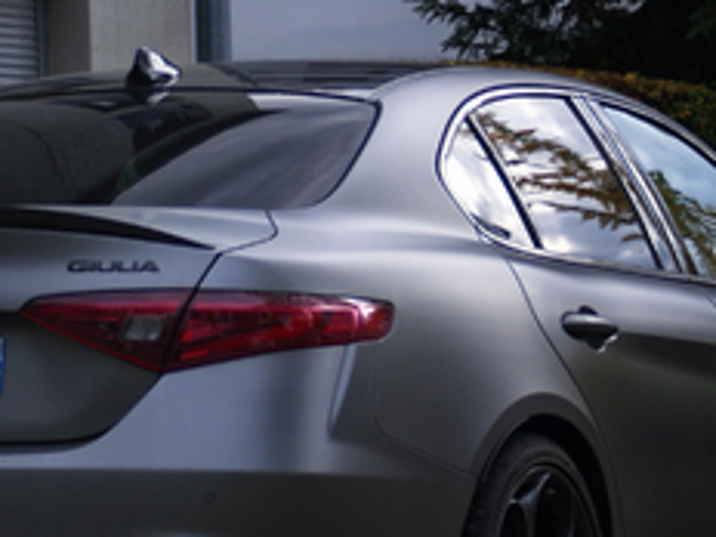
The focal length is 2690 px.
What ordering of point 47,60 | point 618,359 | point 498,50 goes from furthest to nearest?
point 498,50 → point 47,60 → point 618,359

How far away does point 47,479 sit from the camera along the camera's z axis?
5057mm

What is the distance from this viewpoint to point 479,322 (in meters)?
5.58

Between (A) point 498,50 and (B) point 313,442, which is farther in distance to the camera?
(A) point 498,50

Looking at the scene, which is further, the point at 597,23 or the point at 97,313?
the point at 597,23

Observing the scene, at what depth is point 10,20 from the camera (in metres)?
17.6

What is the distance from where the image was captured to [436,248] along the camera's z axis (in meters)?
5.63

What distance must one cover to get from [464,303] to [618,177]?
1.24m

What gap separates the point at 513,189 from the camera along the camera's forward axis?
6.17 m

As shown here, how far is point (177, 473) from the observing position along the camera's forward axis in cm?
502

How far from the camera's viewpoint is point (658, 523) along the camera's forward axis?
6206 mm

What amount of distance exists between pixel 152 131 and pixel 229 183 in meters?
0.32

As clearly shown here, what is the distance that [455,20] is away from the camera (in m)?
21.8

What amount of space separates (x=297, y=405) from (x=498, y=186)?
3.86ft

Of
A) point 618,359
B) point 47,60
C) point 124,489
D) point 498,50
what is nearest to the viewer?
point 124,489

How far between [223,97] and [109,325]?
1.06 meters

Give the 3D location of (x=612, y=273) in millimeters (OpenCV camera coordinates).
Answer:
(594, 11, 6293)

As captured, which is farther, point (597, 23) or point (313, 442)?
point (597, 23)

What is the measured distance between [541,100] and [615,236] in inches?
15.5

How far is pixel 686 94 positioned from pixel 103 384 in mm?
12584

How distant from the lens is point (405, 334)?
533cm

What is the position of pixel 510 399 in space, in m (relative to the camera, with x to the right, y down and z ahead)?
(0.32, 0.27, 5.60)

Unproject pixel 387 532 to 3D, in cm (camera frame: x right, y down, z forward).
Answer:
(6, 51, 525)
